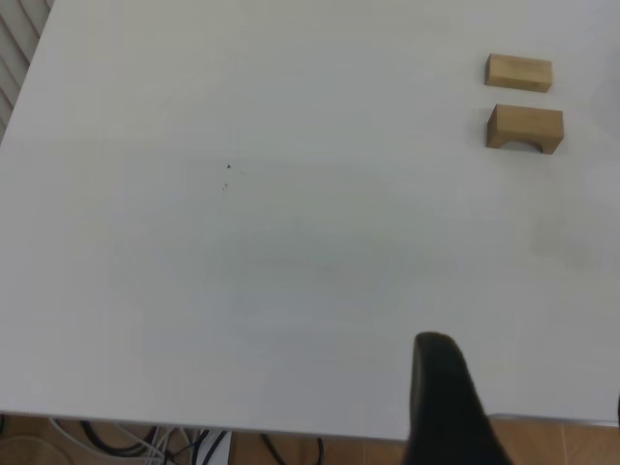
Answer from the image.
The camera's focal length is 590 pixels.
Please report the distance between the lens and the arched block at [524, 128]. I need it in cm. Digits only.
52.7
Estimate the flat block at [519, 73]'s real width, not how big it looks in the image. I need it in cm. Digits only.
3.0
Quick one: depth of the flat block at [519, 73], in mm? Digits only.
575
